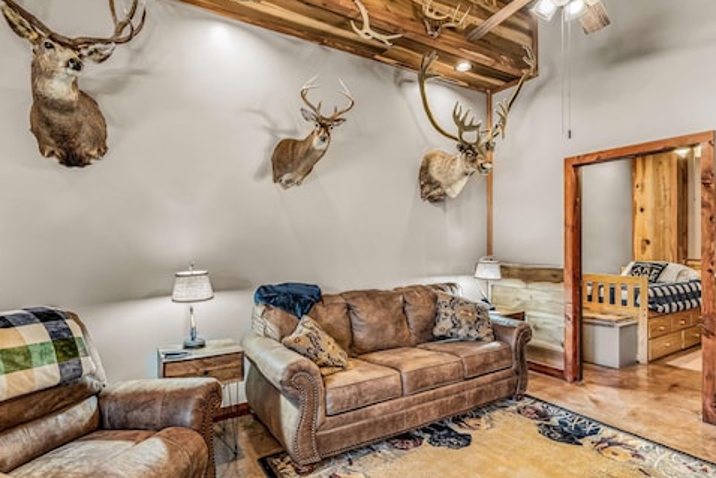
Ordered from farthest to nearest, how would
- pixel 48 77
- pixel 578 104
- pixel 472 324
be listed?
pixel 578 104
pixel 472 324
pixel 48 77

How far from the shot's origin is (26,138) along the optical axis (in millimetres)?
2510

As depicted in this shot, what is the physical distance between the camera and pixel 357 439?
2.59m

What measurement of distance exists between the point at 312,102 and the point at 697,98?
3.22 m

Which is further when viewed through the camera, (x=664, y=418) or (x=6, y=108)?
(x=664, y=418)

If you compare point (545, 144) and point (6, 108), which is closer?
point (6, 108)

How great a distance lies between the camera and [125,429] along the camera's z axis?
77.6 inches

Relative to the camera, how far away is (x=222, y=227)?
324cm

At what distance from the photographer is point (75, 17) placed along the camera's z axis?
2.68m

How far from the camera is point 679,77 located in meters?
3.48

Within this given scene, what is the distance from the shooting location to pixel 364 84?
4.05 meters

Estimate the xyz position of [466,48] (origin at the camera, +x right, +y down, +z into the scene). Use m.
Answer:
(1.07, -1.89, 4.01)

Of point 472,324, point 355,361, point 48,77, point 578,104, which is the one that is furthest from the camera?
point 578,104

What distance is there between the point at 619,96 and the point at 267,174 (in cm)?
339

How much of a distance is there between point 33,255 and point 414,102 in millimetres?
3675

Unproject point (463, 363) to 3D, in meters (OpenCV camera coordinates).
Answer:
(0.81, 0.96, 3.12)

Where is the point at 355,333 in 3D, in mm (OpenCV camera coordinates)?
(-25, 802, 3383)

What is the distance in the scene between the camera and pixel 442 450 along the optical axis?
106 inches

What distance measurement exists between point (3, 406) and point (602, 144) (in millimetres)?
4852

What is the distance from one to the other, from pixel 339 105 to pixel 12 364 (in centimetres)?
315

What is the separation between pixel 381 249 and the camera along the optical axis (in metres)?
4.14

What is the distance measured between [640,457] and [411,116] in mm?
3488

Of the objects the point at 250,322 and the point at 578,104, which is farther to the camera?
the point at 578,104
